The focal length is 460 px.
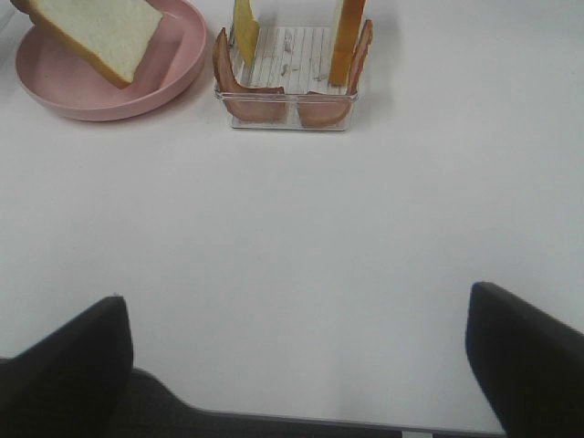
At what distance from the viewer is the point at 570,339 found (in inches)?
3.44

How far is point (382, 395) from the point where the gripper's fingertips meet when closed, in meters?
0.22

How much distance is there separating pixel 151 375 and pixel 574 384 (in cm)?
29.5

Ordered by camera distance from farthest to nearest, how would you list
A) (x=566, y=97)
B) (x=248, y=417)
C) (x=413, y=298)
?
(x=566, y=97)
(x=413, y=298)
(x=248, y=417)

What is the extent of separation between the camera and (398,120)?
443 mm

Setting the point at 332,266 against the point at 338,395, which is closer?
the point at 338,395

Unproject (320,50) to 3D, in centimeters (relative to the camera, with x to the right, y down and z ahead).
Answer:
(3.2, -17.0, 51.3)

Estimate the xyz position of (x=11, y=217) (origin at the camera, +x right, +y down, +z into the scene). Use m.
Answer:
(-0.244, 0.013, 0.401)

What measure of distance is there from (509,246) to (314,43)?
305 millimetres

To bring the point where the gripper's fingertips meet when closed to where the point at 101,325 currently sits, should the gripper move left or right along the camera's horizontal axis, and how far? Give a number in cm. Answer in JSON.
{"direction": "left", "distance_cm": 4.3}

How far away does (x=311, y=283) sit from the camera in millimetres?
352

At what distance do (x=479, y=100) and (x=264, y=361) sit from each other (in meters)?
0.32

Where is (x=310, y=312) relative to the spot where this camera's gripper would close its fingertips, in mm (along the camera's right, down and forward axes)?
(13, 51, 218)

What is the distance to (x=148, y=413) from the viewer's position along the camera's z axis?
0.31 m

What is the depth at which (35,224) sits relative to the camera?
0.40 meters

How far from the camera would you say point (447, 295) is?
0.34 meters

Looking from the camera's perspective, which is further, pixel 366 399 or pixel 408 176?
pixel 408 176

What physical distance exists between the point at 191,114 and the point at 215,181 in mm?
94

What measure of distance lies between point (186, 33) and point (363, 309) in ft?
1.23

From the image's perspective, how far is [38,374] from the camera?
81 mm

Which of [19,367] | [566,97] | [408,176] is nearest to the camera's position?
[19,367]

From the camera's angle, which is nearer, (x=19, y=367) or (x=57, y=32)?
(x=19, y=367)

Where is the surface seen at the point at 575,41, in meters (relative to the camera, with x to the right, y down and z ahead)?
(0.304, -0.173, 0.494)

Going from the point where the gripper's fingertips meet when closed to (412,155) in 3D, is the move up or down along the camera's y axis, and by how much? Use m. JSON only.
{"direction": "up", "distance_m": 0.074}

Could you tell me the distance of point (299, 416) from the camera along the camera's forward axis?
11.84 inches

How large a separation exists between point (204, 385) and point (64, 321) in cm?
12.0

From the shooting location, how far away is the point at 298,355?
322mm
